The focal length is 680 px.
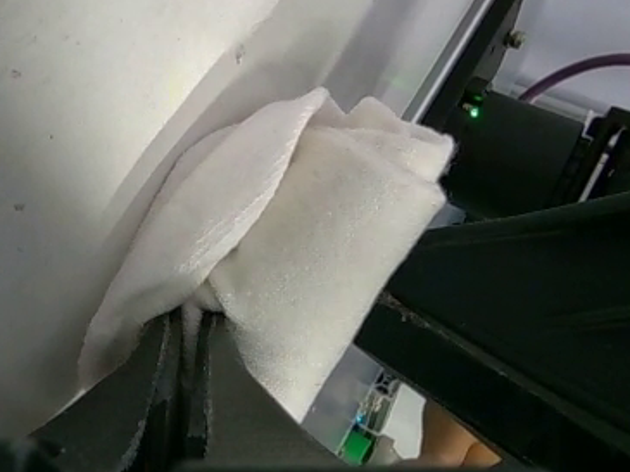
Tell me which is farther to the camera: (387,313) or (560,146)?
(560,146)

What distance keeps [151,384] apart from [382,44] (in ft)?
0.53

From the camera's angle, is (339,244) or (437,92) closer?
(339,244)

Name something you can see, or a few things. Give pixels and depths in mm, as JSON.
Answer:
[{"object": "plain white sock", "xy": [313, 239], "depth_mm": 141}]

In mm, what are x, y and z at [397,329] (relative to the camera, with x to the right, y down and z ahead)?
(23, 27, 200)

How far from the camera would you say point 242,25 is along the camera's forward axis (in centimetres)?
13.1

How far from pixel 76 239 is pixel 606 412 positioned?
106mm

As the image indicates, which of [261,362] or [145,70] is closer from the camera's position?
[145,70]

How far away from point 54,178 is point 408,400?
89.3 centimetres

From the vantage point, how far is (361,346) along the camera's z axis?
7.81 inches

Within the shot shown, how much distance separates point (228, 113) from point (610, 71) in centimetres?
58.8

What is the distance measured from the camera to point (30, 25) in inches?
3.12

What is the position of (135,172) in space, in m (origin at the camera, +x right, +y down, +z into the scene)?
(-0.032, -0.011, 0.117)

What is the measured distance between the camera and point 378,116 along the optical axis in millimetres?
160

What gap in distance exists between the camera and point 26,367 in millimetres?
111

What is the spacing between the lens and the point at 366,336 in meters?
0.20

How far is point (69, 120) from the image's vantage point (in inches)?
3.72

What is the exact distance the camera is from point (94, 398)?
0.09m
